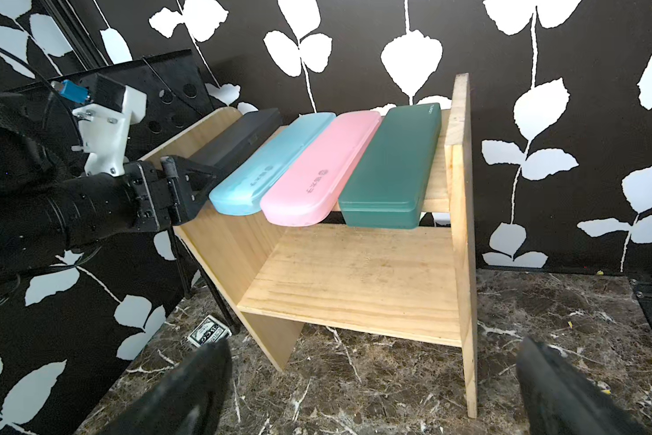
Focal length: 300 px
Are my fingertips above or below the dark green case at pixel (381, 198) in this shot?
below
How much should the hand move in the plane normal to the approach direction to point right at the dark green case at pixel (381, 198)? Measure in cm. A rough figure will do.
1 centimeter right; 3 centimeters down
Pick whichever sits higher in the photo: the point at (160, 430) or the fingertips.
the fingertips
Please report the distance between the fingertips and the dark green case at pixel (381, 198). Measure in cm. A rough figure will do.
16 centimeters
